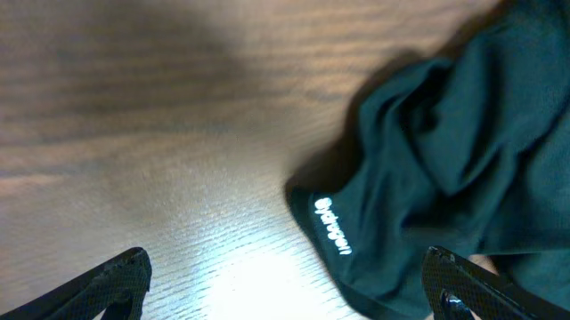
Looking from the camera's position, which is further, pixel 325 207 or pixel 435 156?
pixel 435 156

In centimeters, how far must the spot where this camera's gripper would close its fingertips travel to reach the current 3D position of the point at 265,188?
11.6

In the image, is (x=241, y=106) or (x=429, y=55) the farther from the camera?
(x=429, y=55)

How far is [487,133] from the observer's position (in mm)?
221

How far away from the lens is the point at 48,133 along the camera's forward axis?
0.170 meters

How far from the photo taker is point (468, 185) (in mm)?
234

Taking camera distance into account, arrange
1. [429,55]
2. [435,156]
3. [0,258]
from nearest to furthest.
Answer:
1. [0,258]
2. [435,156]
3. [429,55]

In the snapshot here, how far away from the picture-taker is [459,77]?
219mm

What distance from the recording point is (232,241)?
201mm

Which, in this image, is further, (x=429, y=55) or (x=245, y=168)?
(x=429, y=55)

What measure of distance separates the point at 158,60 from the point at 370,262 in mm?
210

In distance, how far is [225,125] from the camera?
0.202m

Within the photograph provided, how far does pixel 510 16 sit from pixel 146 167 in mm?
315

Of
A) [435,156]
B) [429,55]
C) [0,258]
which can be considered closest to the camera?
[0,258]

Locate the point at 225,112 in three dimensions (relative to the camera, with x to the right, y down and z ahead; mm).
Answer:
(-43, -34, 203)

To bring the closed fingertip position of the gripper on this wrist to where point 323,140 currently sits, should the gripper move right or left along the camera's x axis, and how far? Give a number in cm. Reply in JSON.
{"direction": "right", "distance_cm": 2.9}

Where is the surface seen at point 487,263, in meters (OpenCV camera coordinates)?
(0.188, 0.097, 0.269)

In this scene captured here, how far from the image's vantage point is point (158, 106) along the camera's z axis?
0.621ft

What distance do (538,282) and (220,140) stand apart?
286 mm

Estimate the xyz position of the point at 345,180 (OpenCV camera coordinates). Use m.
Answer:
(0.046, 0.016, 0.229)

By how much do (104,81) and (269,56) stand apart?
0.362 ft

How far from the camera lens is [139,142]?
0.608 ft

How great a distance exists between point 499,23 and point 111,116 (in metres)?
0.308

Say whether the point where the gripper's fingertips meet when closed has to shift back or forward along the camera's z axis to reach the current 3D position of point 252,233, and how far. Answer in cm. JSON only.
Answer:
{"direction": "forward", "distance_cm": 11.0}

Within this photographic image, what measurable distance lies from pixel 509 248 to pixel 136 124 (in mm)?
297

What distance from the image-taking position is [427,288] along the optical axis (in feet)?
0.307

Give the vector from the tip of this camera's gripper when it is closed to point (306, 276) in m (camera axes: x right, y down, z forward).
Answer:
(0.016, 0.054, 0.121)
